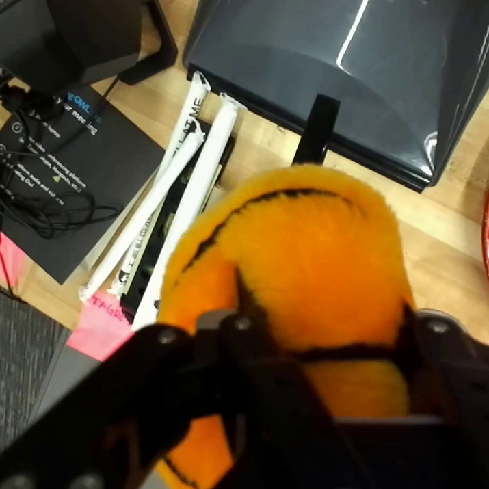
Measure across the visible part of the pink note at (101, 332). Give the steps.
Real span ≈ 7.5 cm
Endpoints: (90, 356), (117, 300)
Span in pixels = √((117 - 90)² + (356 - 300)²) = 62 px
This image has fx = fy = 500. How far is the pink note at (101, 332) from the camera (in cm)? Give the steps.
Distance = focal length · real span / span in pixels = 500 · 7.5 / 62 = 60.5 cm
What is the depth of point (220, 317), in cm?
13.9
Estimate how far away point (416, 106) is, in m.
0.390
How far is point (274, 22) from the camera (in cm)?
40.2
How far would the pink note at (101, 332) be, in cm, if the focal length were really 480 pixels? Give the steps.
Distance = focal length · real span / span in pixels = 480 · 7.5 / 62 = 58.1 cm
